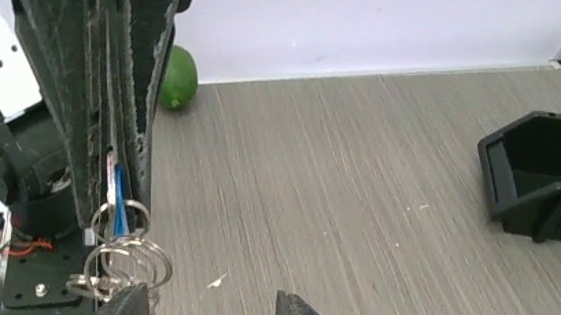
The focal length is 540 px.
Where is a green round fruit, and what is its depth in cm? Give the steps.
Position in the image: (181, 73)
Opposite edges: (173, 109), (188, 52)
Apparent size = √((188 − 173)² + (109 − 52)²) = 59 px
Real size ≈ 7.1 cm
Depth = focal length × real size ÷ apparent size = 540 × 7.1 ÷ 59 = 65.0 cm
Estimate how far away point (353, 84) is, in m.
0.714
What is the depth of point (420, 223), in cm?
55.6
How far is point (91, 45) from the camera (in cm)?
13.7
